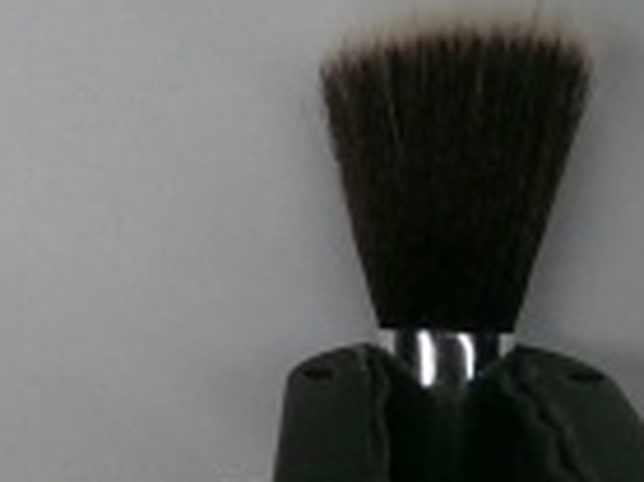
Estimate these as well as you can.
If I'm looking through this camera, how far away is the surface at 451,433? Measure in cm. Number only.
7.9
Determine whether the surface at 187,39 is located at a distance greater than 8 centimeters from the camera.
yes
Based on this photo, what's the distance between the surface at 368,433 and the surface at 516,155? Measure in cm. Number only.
2.9
